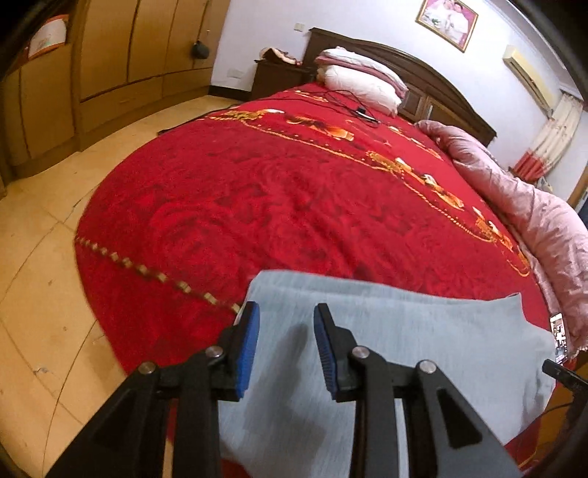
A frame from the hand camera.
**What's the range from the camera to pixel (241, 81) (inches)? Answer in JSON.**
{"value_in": 72.8}

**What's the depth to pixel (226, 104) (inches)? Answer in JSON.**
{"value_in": 72.0}

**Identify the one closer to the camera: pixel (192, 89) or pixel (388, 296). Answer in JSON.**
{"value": "pixel (388, 296)"}

